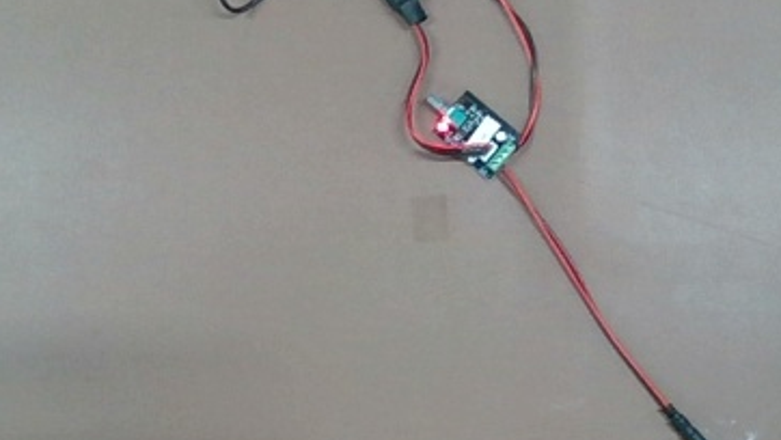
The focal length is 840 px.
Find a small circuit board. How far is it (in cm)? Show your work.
Pixel: (471, 126)
Edge pixels: (450, 106), (505, 158)
Size in pixels = sqrt((505 - 450)**2 + (158 - 106)**2) = 76 px
Physical size ~ 4.8 cm
Distance from the camera = focal length * physical size / size in pixels = 840 * 4.8 / 76 = 53.1 cm
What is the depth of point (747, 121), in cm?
54.1
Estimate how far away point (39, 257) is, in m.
0.56
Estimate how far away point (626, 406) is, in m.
0.56
